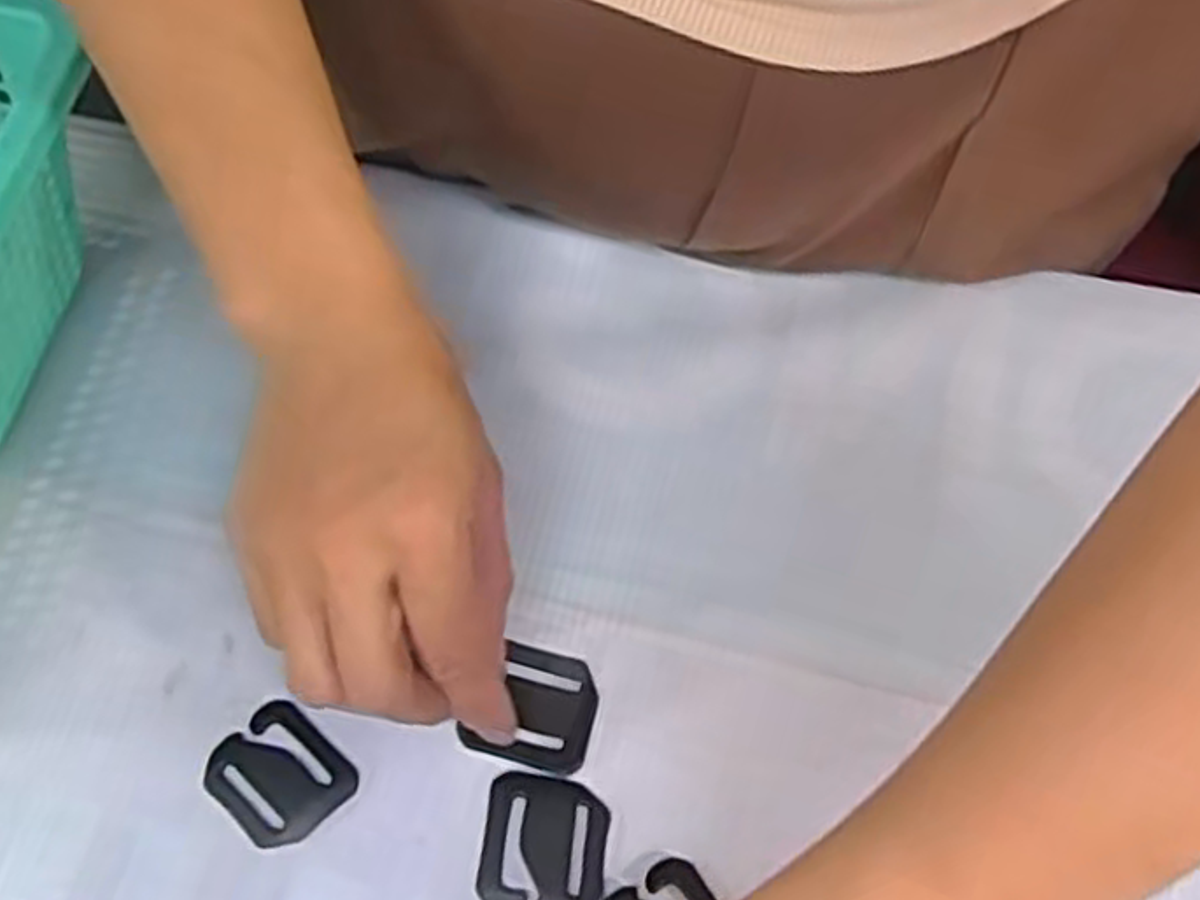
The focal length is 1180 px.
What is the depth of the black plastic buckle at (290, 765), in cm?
34.7
